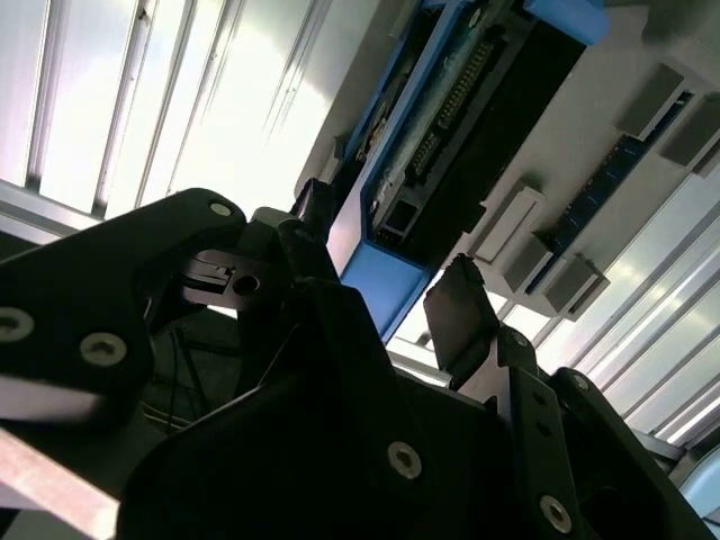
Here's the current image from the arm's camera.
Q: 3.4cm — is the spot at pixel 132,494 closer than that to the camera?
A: No
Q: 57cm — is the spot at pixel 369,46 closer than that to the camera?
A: Yes
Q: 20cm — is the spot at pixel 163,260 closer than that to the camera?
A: Yes
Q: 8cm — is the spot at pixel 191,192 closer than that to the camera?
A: No
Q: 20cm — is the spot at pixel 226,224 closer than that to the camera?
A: Yes
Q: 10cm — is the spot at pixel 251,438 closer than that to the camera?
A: Yes
